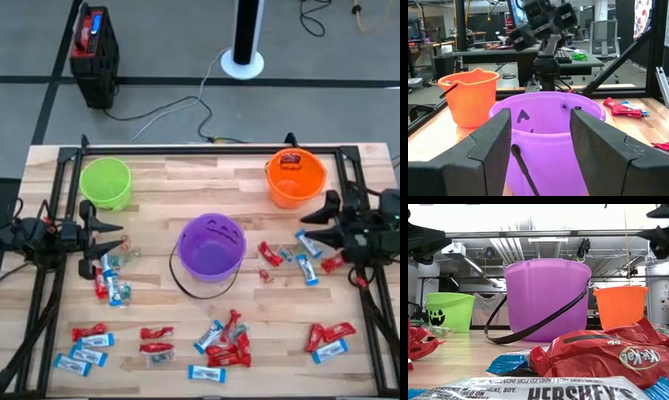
The gripper's remaining advance to be level with the purple bucket at (540, 124) is 27 cm.
To line the gripper up with the purple bucket at (540, 124) in its own frame, it must move 17 cm down.
